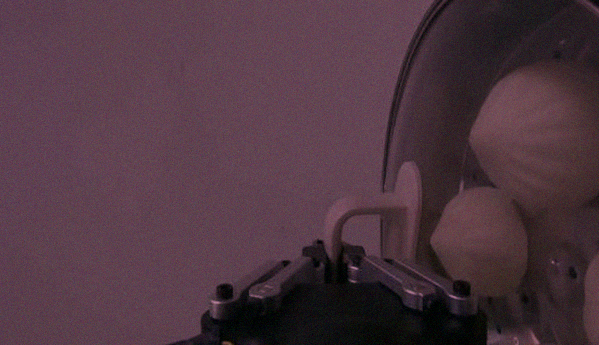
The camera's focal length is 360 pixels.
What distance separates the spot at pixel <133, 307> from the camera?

54 cm

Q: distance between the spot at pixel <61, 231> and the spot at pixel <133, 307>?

15 cm

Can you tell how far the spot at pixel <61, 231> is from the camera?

52 cm

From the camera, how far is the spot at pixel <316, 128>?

50 cm

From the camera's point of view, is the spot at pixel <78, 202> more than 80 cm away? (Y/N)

N

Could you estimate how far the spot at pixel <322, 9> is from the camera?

46 cm

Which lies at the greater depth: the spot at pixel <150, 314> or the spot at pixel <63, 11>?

the spot at pixel <150, 314>

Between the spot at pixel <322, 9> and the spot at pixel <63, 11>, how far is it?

33 cm

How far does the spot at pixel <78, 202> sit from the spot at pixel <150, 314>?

20 cm

